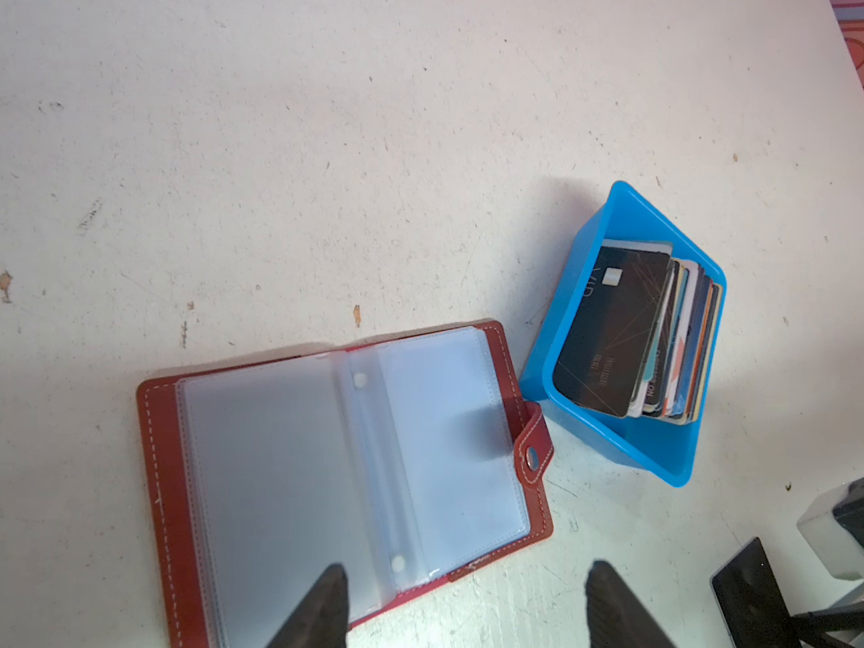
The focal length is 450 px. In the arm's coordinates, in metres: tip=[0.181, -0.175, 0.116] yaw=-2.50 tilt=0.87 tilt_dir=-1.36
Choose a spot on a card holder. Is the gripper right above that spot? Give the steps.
Card holder: at (369, 457)
Going straight down, the gripper lands at: (352, 545)
Error right in the picture ≈ 0.005 m
Error up in the picture ≈ 0.031 m
Picture right, in the arm's axes = (cos(yaw), sin(yaw)) = (cos(-2.50), sin(-2.50)) = (-0.801, -0.598)
Picture up, in the arm's axes = (-sin(yaw), cos(yaw)) = (0.598, -0.801)
Move = error right · picture right + error up · picture up = 0.005 · (-0.801, -0.598) + 0.031 · (0.598, -0.801) = (0.015, -0.028) m
New position = tip + move = (0.181, -0.175) + (0.015, -0.028) = (0.196, -0.203) m
Length of the move = √(0.015² + (-0.028)²) = 0.032 m
Lined up (within 0.02 m)? 0.032 ≥ 0.02, so no
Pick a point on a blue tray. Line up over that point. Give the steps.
Blue tray: at (646, 444)
Going straight down, the gripper lands at: (352, 545)
Error right in the picture ≈ 0.137 m
Error up in the picture ≈ 0.039 m
Picture right, in the arm's axes = (cos(yaw), sin(yaw)) = (cos(-2.50), sin(-2.50)) = (-0.801, -0.598)
Picture up, in the arm's axes = (-sin(yaw), cos(yaw)) = (0.598, -0.801)
Move = error right · picture right + error up · picture up = 0.137 · (-0.801, -0.598) + 0.039 · (0.598, -0.801) = (-0.086, -0.113) m
New position = tip + move = (0.181, -0.175) + (-0.086, -0.113) = (0.095, -0.288) m
Length of the move = √((-0.086)² + (-0.113)²) = 0.142 m
Lined up already (within 0.02 m)? 0.142 ≥ 0.02, so no
